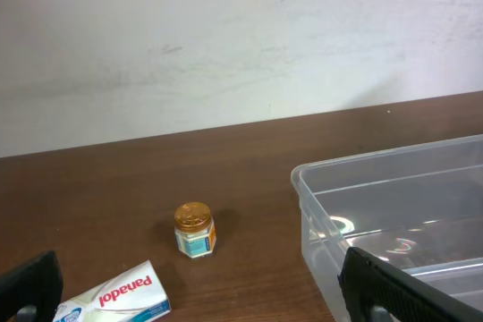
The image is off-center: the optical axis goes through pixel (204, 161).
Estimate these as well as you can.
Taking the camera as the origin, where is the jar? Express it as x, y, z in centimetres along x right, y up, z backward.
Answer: -0.7, -8.0, -30.7
